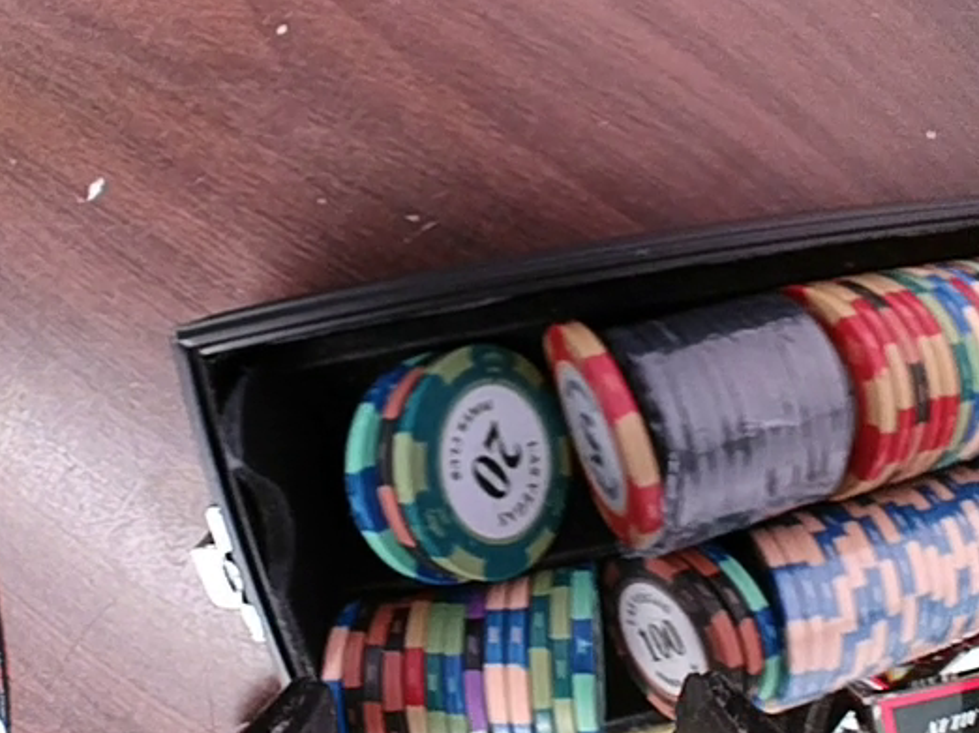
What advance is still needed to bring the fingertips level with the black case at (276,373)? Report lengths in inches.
about 1.1in
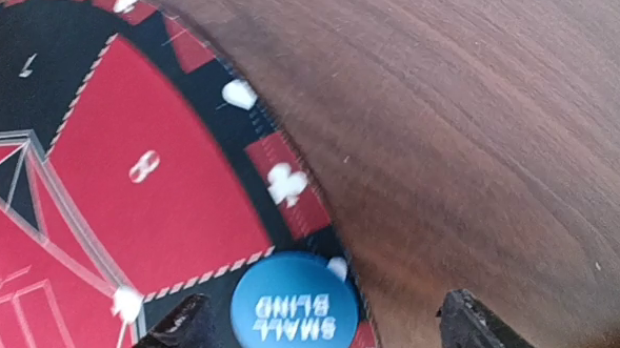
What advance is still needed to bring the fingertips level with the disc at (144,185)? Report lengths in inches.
about 2.2in
